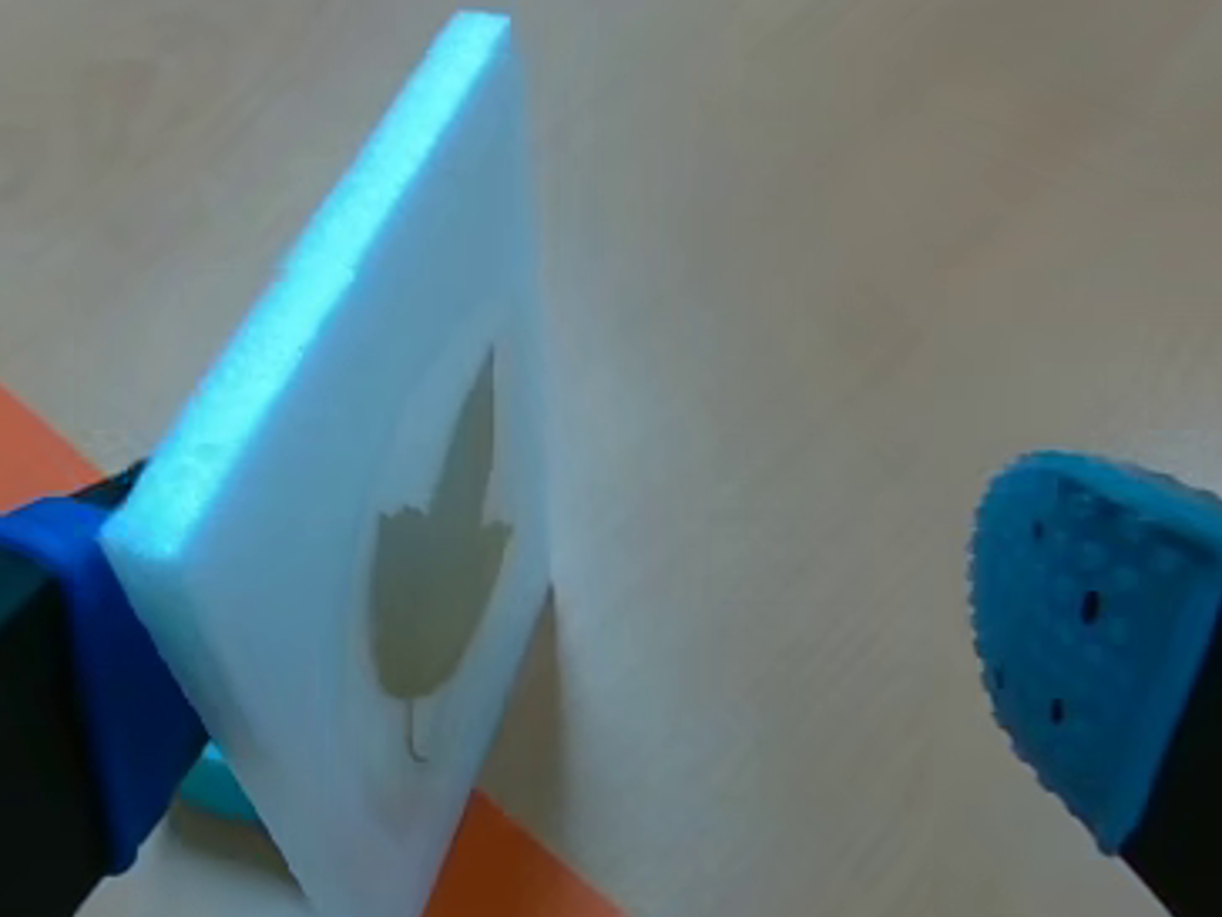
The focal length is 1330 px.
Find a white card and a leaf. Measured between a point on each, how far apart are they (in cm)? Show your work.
White card: pixel (327, 545), depth: about 10.3 cm
Leaf: pixel (441, 555), depth: about 13.2 cm
Difference across the image: about 0.8 cm
Depth difference = 13.2 - 10.3 = 2.9 cm
Total distance = sqrt(difference across the image^2 + depth difference^2) = sqrt(0.8^2 + 2.9^2) = 3.0 cm
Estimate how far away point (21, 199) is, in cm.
23.5
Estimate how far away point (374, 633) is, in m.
0.12
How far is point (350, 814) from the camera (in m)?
0.12
